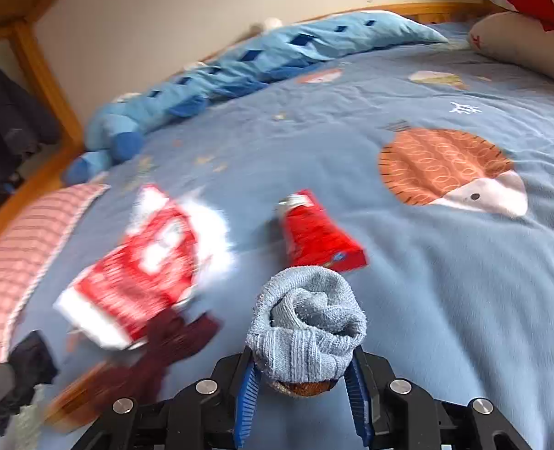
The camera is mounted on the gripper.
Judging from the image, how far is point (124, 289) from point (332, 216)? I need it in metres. Straight line: 0.169 metres.
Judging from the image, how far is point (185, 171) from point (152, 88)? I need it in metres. Straight line: 0.664 metres.
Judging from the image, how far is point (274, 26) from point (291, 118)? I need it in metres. Straight line: 0.629 metres.
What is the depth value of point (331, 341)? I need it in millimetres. It's roughly 86 millimetres from the lens.
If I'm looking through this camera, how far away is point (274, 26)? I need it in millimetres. 836 millimetres from the camera.
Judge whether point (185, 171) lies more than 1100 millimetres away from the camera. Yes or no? No.
